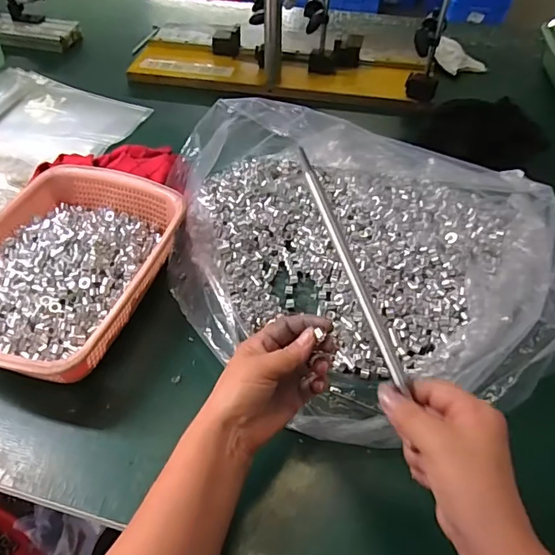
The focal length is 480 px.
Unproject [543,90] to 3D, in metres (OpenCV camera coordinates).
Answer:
(0.491, -0.347, 0.944)

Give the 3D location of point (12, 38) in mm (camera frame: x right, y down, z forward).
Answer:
(-562, -506, 980)

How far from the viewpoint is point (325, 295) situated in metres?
0.601

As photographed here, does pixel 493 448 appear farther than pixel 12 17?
No

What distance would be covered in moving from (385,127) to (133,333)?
637 millimetres

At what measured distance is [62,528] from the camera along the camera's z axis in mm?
942

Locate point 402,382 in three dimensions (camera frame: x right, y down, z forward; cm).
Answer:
(9.7, 8.2, 38.8)

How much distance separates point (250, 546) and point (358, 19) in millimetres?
1138

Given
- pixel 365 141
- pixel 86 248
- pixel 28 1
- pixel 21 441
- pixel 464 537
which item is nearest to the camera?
pixel 464 537

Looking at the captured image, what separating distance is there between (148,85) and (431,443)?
0.867 meters

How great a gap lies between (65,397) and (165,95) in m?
0.680

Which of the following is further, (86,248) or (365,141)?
(365,141)

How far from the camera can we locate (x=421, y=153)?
0.684 m

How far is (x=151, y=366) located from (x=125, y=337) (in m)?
0.051

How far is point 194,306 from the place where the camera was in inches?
22.87

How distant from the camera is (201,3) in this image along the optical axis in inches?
46.70

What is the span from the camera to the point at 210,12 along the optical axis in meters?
1.182

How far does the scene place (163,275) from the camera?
0.603 meters

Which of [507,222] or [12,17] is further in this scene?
[12,17]

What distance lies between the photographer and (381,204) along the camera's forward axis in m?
0.671

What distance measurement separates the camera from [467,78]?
975 millimetres

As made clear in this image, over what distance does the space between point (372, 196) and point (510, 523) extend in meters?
0.449

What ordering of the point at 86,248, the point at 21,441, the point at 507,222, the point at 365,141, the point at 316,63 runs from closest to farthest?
1. the point at 21,441
2. the point at 86,248
3. the point at 507,222
4. the point at 365,141
5. the point at 316,63
